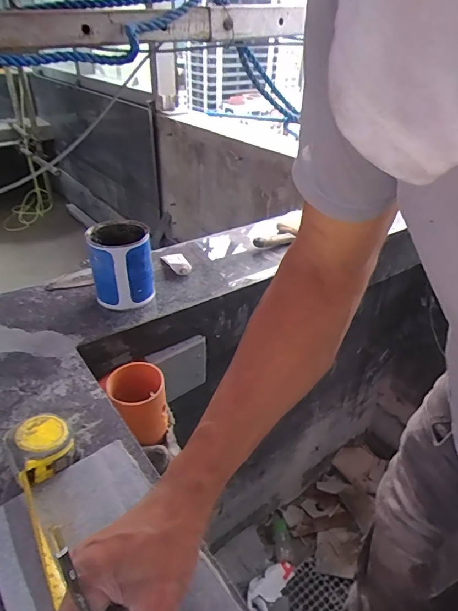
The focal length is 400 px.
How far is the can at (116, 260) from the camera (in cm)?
69.2
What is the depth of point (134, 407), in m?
0.56
